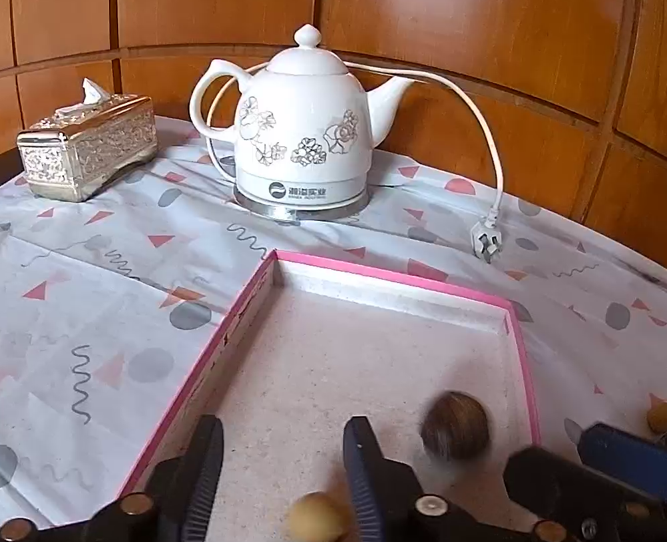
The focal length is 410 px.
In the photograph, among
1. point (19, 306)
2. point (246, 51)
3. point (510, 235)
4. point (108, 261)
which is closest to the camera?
point (19, 306)

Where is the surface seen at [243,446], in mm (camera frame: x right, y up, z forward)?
(-45, -90, 193)

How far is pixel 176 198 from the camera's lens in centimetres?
41.8

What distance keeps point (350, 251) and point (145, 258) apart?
7.05 inches

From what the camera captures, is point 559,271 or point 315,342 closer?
point 315,342

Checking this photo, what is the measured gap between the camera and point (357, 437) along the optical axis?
0.102 m

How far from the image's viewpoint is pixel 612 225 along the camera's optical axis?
0.453m

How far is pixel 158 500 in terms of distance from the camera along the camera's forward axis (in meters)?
0.068

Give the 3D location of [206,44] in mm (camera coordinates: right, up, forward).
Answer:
(-176, 347, 529)

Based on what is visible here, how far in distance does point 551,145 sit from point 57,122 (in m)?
0.595

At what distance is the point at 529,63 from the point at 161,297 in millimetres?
468

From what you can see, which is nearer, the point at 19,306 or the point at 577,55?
the point at 19,306

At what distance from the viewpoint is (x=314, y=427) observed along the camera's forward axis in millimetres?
209

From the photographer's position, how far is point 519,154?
18.31 inches

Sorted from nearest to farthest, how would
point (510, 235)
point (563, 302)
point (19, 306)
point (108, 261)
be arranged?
point (19, 306)
point (108, 261)
point (563, 302)
point (510, 235)

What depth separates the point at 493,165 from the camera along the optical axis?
486 mm

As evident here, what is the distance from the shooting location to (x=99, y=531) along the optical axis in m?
0.055

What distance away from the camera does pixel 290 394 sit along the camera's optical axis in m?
0.226

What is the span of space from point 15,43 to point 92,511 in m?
0.995

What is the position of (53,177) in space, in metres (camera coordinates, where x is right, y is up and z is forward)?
(-0.333, 0.125, 0.406)

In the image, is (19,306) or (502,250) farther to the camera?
(502,250)

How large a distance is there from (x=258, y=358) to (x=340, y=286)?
8.7 cm

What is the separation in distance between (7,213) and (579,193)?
0.728m
